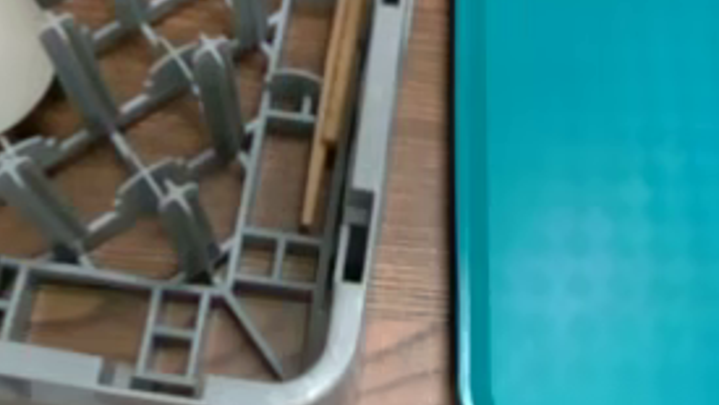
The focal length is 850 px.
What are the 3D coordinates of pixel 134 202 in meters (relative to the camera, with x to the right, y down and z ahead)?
(-0.089, 0.000, 0.337)

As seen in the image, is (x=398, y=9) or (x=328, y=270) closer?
(x=398, y=9)

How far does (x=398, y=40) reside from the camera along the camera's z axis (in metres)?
0.276

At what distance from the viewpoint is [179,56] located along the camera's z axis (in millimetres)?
342

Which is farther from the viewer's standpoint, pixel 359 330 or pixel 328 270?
pixel 328 270

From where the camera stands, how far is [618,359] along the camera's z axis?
0.345 m

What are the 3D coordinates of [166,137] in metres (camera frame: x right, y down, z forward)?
(-0.083, -0.028, 0.367)

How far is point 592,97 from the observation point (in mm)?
384

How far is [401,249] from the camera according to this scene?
0.358m

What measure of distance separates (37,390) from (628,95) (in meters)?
0.277

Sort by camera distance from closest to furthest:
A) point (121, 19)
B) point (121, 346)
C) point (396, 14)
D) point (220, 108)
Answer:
1. point (396, 14)
2. point (220, 108)
3. point (121, 346)
4. point (121, 19)

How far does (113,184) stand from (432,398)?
0.158m

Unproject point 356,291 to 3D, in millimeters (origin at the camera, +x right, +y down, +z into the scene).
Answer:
(-1, 26, 247)

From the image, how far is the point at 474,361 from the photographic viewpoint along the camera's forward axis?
1.081 feet

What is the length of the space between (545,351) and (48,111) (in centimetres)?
23.4

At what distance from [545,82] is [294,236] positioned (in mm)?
139

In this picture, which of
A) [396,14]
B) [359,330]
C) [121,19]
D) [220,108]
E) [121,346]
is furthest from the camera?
[121,19]

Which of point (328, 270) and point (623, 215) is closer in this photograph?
point (328, 270)

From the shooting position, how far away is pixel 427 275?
13.94 inches

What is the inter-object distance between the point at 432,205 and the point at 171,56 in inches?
4.92

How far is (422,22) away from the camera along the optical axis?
1.296ft

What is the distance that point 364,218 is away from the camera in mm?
267

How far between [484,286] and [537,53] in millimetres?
115
